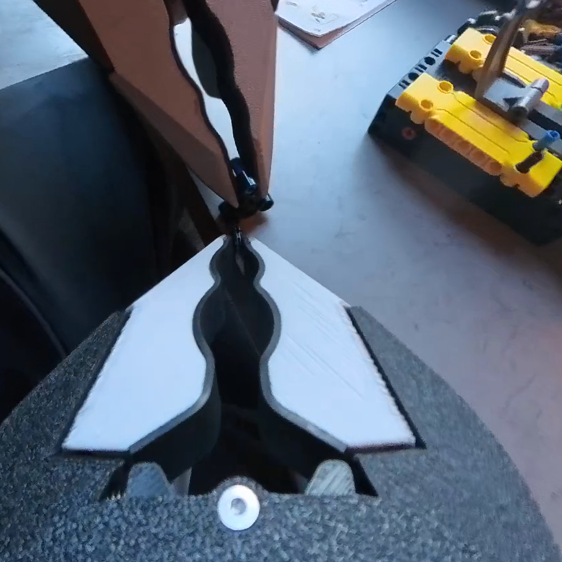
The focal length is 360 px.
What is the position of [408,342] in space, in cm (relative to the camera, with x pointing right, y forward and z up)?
(4.9, 15.3, -2.5)

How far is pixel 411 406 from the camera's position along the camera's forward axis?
0.246 ft

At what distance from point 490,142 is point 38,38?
4.704 ft

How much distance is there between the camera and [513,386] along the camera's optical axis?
155 millimetres

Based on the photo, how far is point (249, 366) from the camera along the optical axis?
138mm

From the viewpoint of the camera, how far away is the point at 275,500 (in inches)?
2.08

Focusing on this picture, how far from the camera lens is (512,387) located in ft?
0.51

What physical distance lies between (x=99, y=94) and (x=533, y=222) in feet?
1.02

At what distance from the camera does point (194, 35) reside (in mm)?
159

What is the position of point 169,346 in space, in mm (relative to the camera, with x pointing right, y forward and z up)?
(-27, 82, -15)

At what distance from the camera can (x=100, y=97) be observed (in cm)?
27.6

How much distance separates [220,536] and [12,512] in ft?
0.11

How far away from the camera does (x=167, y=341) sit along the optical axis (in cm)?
8.3

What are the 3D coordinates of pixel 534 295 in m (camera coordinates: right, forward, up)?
(0.112, 0.178, -0.007)

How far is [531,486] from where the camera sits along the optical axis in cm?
14.0
